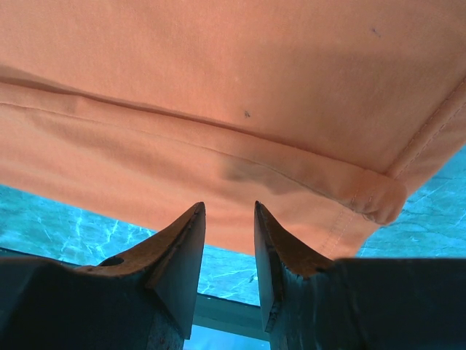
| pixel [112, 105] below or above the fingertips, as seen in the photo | above |
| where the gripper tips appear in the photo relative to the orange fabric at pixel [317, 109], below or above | below |
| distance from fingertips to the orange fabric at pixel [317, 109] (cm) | 7 |
